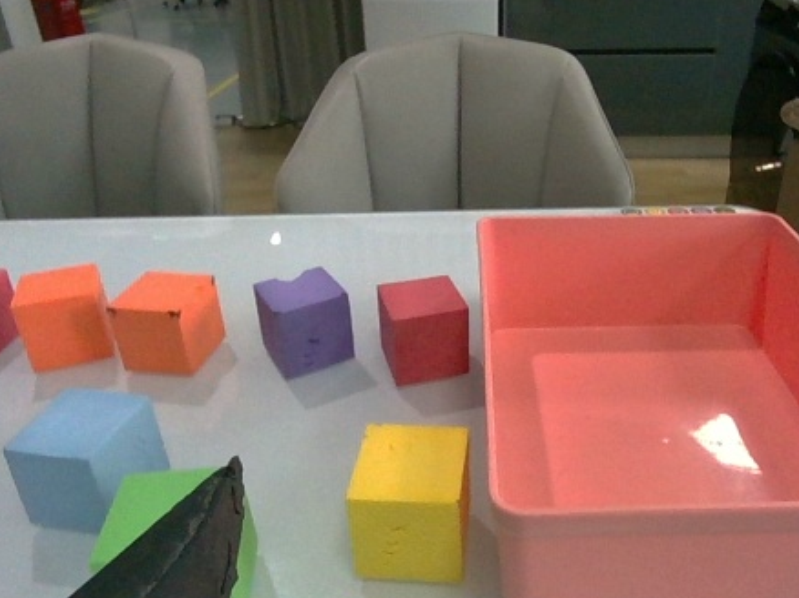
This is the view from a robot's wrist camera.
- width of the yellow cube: 0.062 m
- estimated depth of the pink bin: 0.329 m
